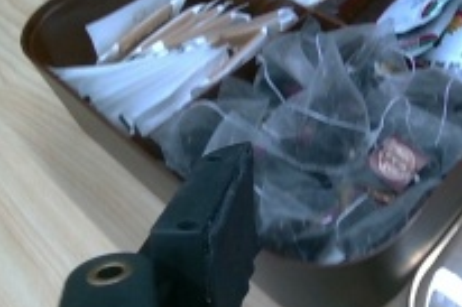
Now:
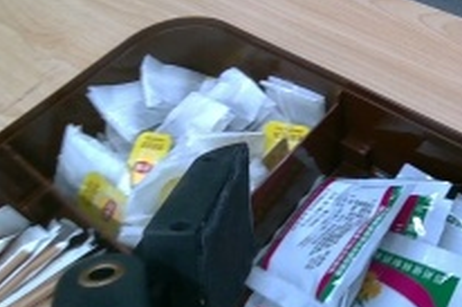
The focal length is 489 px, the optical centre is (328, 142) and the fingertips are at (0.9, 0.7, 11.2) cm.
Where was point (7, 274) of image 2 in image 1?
[182, 22]
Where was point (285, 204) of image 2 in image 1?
out of view
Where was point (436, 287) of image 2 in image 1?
out of view
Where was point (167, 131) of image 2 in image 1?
out of view
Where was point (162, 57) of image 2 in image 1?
out of view
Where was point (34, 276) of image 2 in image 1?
[203, 24]
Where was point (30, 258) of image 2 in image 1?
[196, 15]
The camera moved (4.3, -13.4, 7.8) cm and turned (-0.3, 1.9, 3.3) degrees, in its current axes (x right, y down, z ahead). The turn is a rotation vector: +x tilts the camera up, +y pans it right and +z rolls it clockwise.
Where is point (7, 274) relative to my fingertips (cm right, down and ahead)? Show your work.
Match in image 1: (182, 22)
Lens distortion: small
Corrected for the turn = (182, 22) rotated by (0.3, -1.9, -3.3) degrees = (157, 27)
Shift in y = 27 - 274 = -247 px
Pixels from centre = 27 - 142 = -115 px
Depth = (focal length * move down - pixels from centre * move ahead) / shift = (489 * (-13.4) - (-115) * 7.8) / (-247) = (-6552.6 - (-897)) / (-247) = -5655.6 / (-247) = 22.9 cm
Right of the camera ~ -15.2 cm
Down from the camera ~ 6.2 cm
Offset = (right, down, depth) - fingertips = (-15.2, 6.2, 22.9) - (0.9, 0.7, 11.2) = (-16.1, 5.5, 11.7) cm
Between the fingers? no
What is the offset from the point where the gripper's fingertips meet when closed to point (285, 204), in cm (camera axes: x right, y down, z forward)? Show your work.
Match in image 1: out of view, so can't triangulate
Depth ~ 24.7 cm
Right of the camera = (x - centre x) * depth / focal length = (285 - 328) * 24.7 / 489 = -2.2 cm
Down from the camera = (y - centre y) * depth / focal length = (204 - 142) * 24.7 / 489 = 3.1 cm
Offset = (right, down, depth) - fingertips = (-2.2, 3.1, 24.7) - (0.9, 0.7, 11.2) = (-3.1, 2.4, 13.5) cm
Between the fingers? no
